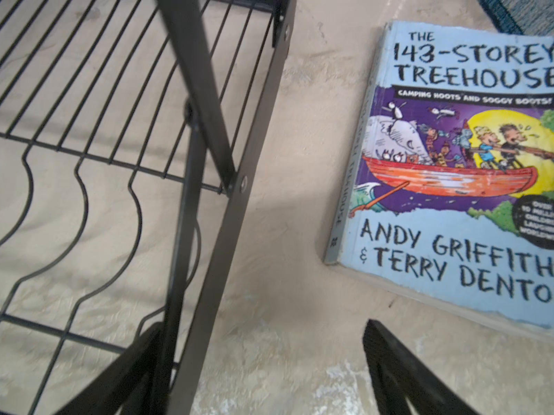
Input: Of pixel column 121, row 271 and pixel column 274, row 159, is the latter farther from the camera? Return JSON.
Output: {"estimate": true}
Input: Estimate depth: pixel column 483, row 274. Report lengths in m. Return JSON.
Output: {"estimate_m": 0.138}
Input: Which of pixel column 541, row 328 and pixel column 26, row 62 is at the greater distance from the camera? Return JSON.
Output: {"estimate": "pixel column 26, row 62"}
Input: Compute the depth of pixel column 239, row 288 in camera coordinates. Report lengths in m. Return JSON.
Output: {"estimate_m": 0.150}
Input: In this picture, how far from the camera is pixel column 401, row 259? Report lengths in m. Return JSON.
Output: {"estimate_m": 0.140}
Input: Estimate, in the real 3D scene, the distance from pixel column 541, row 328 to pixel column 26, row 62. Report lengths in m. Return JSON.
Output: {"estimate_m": 0.371}
